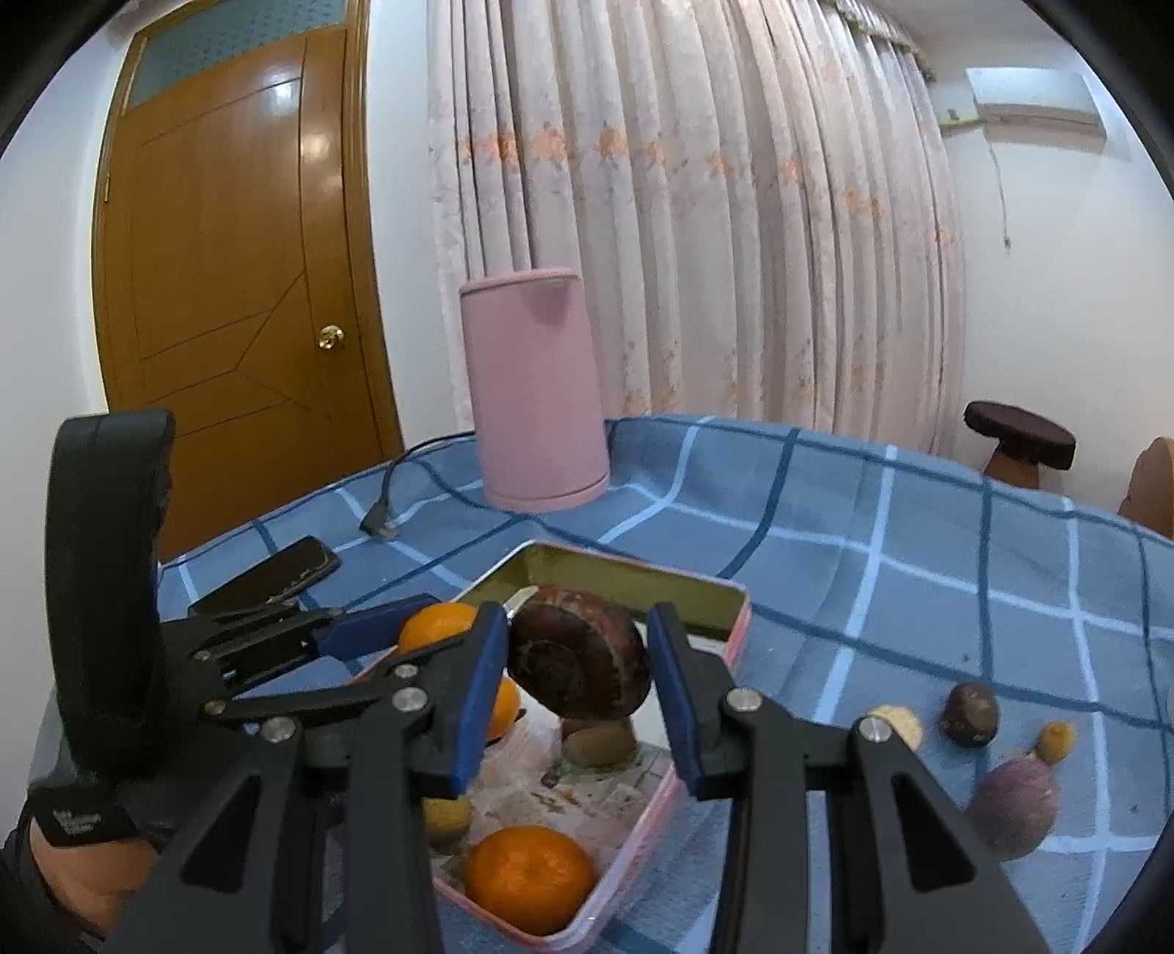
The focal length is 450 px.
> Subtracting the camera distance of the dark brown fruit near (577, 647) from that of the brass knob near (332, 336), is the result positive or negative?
Positive.
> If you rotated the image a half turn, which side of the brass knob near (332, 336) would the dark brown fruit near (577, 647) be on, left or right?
Left.
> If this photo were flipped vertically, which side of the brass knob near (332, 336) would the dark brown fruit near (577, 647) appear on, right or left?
Right.
